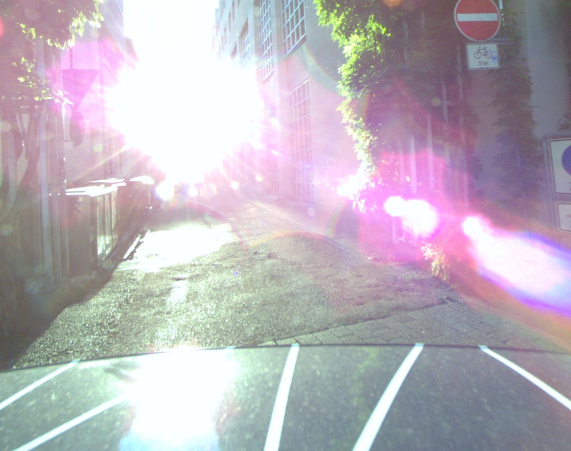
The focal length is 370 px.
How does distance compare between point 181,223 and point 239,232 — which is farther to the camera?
point 181,223

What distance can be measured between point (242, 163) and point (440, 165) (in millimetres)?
29160

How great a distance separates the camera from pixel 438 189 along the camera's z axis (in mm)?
5095

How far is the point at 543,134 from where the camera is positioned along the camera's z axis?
13.2 feet

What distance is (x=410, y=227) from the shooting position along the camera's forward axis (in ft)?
17.3

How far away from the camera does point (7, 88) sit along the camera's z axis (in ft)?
11.5

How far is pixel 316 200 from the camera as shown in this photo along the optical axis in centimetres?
1140

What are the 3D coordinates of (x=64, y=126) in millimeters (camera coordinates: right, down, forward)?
(-4537, -2070, 7472)

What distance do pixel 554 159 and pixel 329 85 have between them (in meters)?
6.78

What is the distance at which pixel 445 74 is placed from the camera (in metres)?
4.36

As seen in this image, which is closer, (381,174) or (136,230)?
(381,174)

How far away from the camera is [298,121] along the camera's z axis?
13.4 metres

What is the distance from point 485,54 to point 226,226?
8.48 m

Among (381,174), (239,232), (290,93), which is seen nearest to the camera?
(381,174)

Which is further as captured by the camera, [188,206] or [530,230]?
[188,206]

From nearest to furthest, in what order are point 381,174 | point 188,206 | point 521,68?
point 521,68
point 381,174
point 188,206

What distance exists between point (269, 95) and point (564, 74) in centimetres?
1464

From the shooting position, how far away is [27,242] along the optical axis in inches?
170

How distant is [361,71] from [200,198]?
1816 centimetres

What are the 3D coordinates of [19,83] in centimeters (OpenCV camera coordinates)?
(-274, -146, 367)

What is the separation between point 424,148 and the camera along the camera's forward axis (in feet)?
17.2

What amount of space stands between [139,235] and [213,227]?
2051 mm

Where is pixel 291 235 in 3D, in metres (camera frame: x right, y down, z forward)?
(0.17, 0.19, 8.78)
